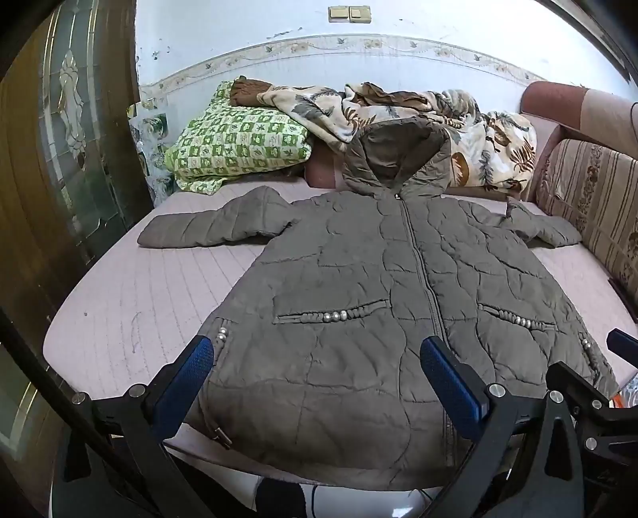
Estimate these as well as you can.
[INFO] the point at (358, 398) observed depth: 18.9 centimetres
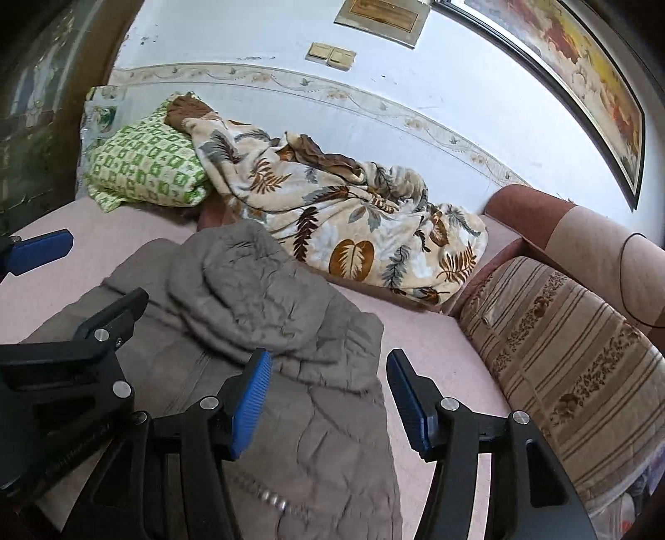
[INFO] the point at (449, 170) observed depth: 84.6 centimetres
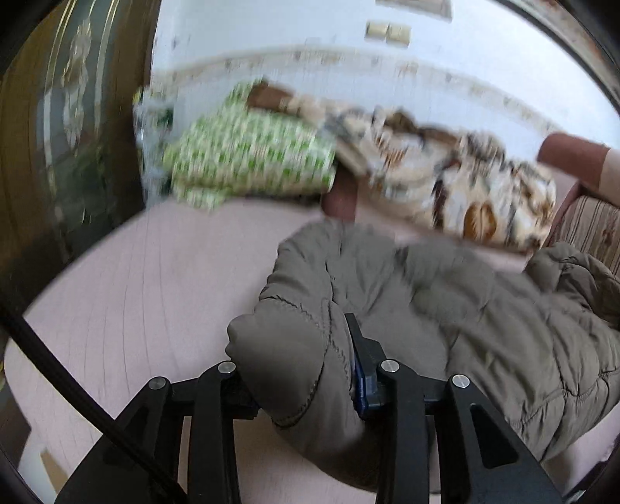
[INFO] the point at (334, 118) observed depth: 55.5 centimetres
